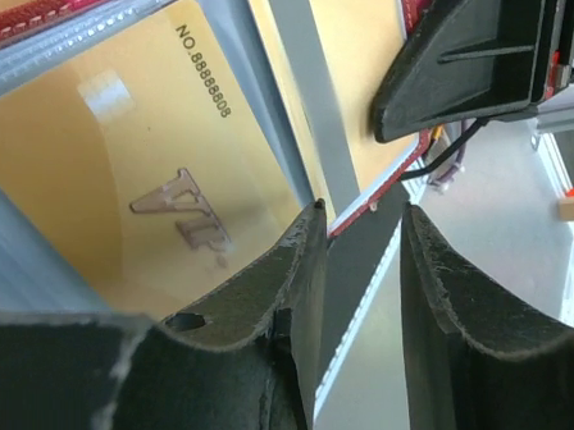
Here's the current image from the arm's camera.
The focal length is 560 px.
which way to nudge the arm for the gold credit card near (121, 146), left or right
Left.
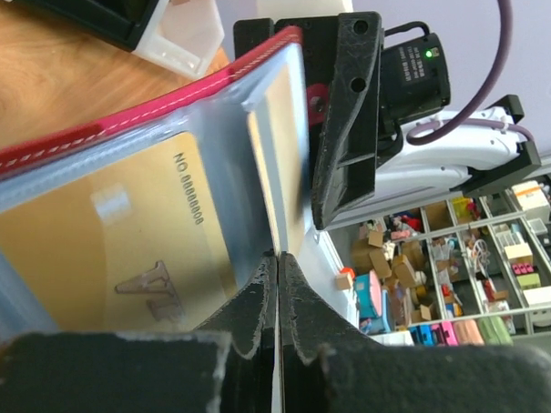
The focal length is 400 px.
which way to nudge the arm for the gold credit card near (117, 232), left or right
Left.
